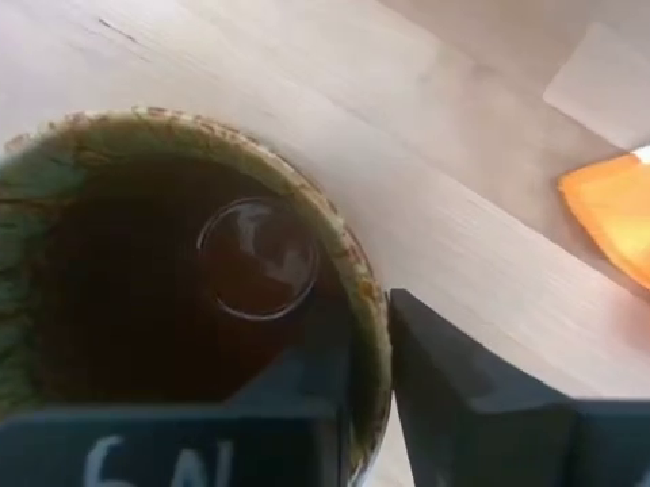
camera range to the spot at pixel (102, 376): 0.127 metres
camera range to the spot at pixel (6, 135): 0.256 metres
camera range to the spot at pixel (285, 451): 0.034 metres
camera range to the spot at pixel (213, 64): 0.229 metres
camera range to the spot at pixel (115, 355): 0.134 metres
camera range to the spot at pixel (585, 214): 0.199 metres
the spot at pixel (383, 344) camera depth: 0.084 metres
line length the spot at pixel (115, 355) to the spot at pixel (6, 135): 0.200 metres
